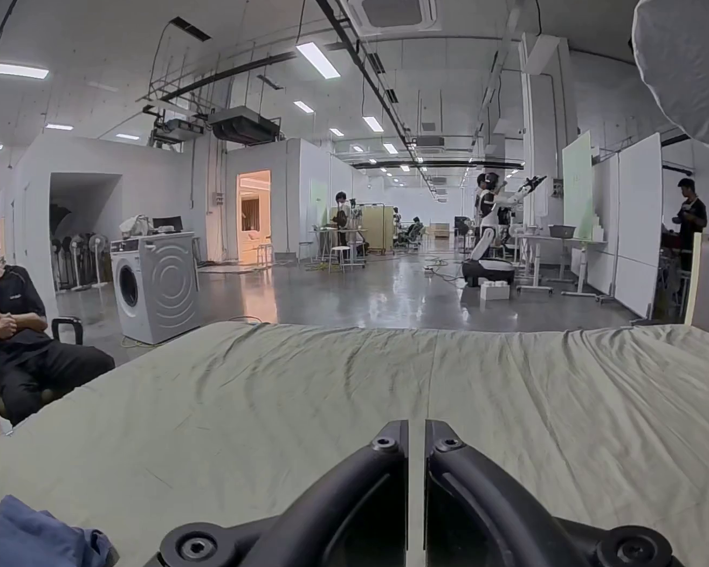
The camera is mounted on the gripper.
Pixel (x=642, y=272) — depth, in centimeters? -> 197.8
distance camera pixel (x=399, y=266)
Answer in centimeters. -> 579.9
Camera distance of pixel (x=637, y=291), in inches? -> 82.1
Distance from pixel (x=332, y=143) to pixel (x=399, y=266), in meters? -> 4.145
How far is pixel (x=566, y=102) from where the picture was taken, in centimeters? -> 435.8
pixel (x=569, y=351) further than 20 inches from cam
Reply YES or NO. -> YES
